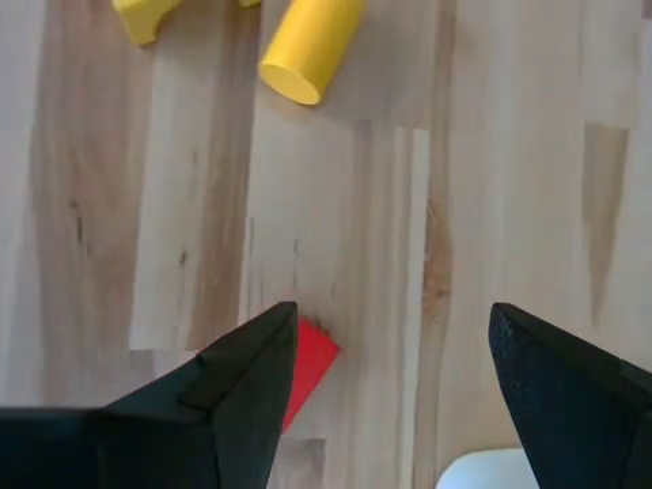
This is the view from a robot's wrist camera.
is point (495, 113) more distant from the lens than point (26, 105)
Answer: yep
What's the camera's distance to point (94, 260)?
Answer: 0.189 m
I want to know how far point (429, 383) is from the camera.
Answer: 0.212 m
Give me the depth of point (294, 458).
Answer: 0.199 m
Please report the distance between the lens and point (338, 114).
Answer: 0.210 m
